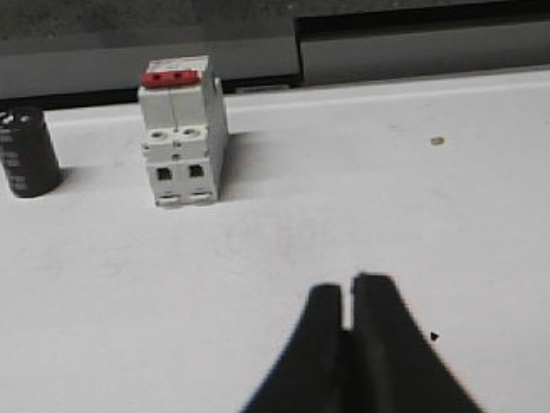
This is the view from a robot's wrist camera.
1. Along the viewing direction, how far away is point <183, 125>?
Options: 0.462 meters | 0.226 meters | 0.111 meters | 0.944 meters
0.462 meters
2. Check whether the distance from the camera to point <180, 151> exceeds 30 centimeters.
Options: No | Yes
Yes
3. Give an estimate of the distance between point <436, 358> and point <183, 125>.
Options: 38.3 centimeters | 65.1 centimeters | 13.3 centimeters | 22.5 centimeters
38.3 centimeters
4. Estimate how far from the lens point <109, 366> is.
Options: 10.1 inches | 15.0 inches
15.0 inches
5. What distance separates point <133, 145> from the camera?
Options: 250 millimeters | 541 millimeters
541 millimeters
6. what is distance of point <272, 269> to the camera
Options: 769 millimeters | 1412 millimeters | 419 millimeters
419 millimeters
